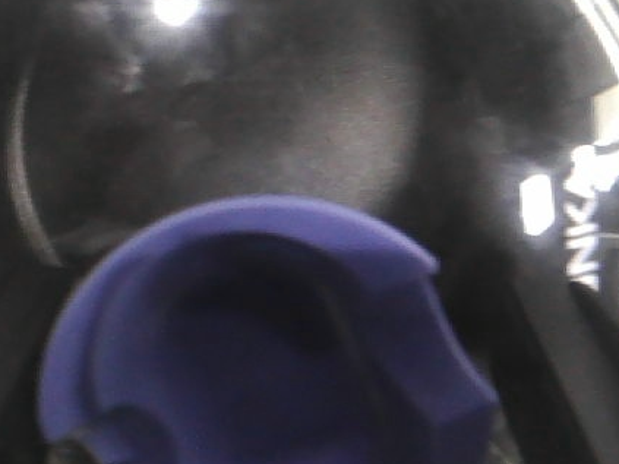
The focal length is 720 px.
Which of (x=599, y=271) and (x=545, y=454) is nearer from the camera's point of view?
(x=545, y=454)

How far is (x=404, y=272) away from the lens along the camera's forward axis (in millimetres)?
93

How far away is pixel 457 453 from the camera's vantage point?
0.097 metres

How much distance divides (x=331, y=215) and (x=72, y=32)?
0.367 feet

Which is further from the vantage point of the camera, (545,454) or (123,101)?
(123,101)

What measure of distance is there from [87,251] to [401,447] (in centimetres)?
11.7

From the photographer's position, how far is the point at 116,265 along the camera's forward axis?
8.8 centimetres

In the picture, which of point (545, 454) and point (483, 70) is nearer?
point (545, 454)

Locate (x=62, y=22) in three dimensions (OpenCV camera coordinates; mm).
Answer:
(-60, -50, 169)

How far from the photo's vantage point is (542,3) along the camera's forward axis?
163mm

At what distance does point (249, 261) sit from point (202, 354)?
0.048 ft

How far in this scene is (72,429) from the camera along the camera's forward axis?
9.1 cm

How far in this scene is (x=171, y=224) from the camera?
0.288 ft

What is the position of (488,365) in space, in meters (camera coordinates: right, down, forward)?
(0.026, 0.020, 0.111)

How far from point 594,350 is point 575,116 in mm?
86

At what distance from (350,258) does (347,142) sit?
0.114 metres

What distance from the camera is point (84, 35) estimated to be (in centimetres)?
17.3

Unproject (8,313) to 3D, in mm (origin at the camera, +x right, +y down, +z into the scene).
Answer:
(-41, 11, 98)

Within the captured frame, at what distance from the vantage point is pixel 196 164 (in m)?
0.191

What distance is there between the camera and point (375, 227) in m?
0.091

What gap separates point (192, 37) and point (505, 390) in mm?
117
